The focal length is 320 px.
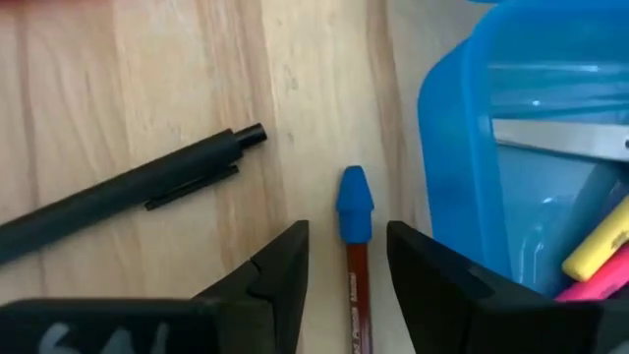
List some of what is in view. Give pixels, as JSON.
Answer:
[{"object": "supply box", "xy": [472, 168]}]

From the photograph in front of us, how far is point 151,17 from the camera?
8.5 cm

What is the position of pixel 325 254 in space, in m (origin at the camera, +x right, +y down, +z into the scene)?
(0.003, 0.023, 0.096)

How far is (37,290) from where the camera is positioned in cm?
7.9

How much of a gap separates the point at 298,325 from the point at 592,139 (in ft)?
0.397

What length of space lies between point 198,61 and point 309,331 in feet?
0.275

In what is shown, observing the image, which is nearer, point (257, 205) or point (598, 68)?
point (257, 205)

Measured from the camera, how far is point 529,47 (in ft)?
0.350

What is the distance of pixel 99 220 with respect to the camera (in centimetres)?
8.2

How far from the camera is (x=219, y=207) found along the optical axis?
0.290 feet

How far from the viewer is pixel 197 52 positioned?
0.087 meters

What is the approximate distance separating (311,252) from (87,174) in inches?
2.49

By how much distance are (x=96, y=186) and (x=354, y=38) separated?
8.3 centimetres

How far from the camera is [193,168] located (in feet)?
0.282

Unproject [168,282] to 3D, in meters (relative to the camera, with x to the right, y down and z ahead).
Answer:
(-0.040, 0.028, 0.085)

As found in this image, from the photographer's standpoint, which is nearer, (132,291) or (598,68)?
(132,291)

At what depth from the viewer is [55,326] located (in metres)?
0.034
